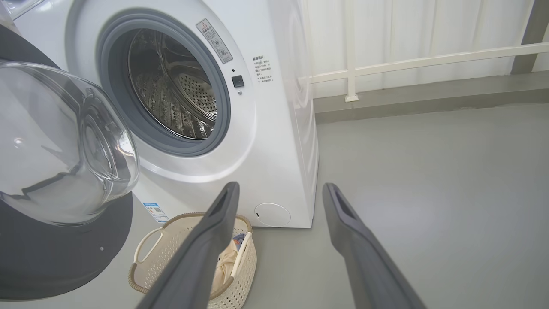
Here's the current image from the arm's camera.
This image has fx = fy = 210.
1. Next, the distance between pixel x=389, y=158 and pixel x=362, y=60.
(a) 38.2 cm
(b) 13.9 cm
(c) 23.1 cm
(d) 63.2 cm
d
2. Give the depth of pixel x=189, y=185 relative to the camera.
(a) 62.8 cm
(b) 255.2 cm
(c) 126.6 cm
a
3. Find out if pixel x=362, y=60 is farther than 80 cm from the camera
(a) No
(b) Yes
b
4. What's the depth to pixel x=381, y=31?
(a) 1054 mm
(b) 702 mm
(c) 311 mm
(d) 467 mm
a
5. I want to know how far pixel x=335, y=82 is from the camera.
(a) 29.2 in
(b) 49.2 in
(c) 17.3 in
b
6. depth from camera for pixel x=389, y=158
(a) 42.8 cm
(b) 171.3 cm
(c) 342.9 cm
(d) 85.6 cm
d
